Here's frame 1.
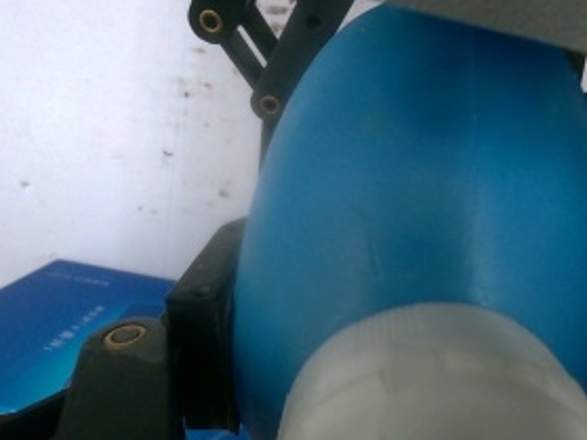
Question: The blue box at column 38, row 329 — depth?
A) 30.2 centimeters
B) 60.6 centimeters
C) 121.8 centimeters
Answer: A

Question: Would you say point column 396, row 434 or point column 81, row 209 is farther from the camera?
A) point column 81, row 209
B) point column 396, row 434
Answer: A

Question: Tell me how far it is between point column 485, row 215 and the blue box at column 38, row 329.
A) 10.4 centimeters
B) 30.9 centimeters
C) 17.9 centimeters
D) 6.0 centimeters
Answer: B

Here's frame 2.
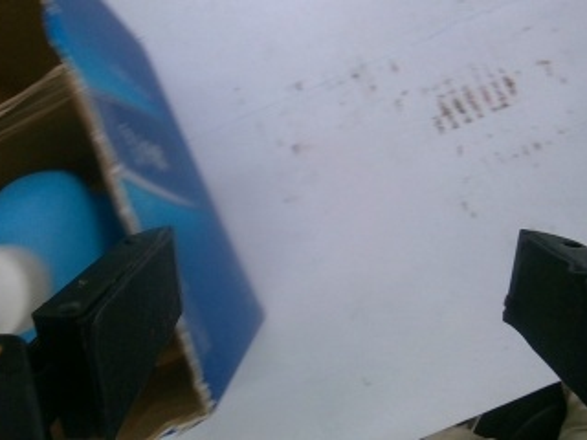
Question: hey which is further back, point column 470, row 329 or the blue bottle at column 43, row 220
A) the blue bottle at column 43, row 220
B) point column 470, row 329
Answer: B

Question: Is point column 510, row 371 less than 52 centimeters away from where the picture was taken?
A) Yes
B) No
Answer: A

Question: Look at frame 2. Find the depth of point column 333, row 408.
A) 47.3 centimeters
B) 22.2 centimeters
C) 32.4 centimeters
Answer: C

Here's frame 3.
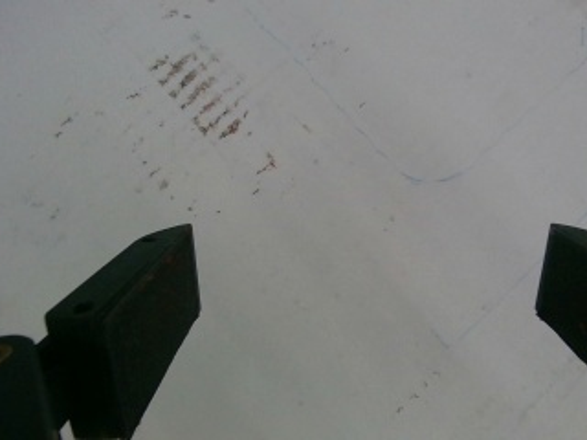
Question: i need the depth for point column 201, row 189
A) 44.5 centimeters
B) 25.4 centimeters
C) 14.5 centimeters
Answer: B

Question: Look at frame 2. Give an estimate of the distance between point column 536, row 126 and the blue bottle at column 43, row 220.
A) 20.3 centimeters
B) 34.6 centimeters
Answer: B

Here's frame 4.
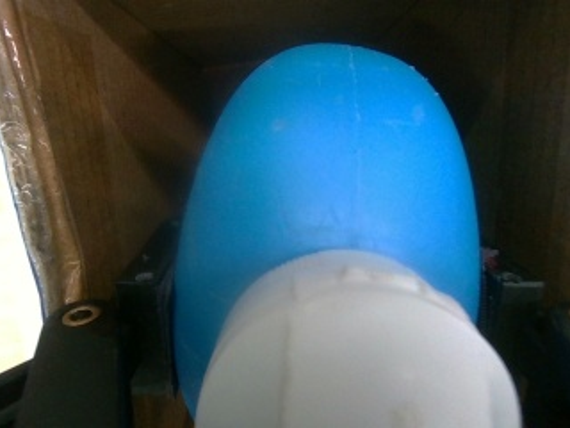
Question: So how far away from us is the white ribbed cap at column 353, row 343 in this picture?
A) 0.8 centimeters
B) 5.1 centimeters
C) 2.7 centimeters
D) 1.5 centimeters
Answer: B

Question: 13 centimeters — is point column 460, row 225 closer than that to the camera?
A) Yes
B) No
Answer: A

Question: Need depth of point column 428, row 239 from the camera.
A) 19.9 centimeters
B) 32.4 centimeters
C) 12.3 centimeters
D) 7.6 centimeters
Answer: D

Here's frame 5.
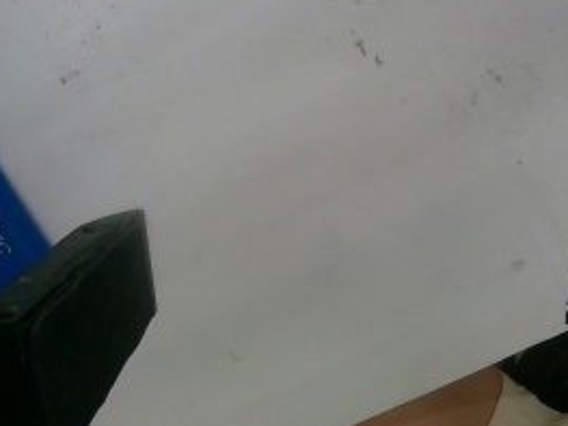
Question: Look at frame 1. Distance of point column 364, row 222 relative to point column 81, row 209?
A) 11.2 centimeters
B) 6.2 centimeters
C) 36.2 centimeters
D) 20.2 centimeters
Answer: C

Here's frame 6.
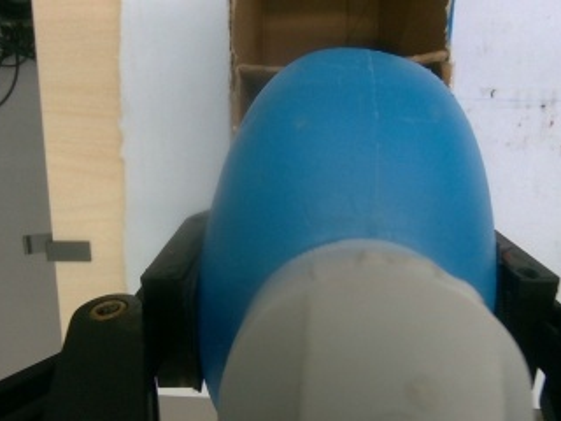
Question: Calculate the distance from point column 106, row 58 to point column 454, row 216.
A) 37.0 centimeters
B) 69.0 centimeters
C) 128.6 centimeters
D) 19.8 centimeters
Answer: A

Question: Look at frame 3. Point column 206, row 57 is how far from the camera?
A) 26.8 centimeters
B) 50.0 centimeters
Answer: A

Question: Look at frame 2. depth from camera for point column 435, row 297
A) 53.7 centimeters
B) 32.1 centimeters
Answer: B

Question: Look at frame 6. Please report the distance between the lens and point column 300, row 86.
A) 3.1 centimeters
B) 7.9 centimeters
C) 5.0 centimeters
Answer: B

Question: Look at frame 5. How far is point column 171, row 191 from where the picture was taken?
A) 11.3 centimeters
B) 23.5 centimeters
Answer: B

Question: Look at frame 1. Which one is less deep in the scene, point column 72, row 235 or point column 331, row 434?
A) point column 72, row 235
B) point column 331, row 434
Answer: B

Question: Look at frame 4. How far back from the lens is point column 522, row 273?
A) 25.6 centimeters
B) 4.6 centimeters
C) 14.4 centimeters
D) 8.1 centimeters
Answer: D

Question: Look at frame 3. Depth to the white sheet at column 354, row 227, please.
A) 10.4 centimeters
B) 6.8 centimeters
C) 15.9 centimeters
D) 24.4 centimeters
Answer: D

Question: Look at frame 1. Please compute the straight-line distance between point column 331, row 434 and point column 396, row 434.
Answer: 0.7 centimeters.

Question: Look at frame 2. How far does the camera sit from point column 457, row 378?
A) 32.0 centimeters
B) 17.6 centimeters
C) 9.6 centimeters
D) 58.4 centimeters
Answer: A

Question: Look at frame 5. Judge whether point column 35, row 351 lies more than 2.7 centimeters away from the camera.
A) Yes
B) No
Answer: A

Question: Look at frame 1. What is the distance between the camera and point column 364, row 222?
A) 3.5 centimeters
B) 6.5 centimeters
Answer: B

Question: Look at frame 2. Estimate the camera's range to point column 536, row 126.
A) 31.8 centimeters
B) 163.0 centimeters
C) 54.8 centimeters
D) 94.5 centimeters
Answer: A

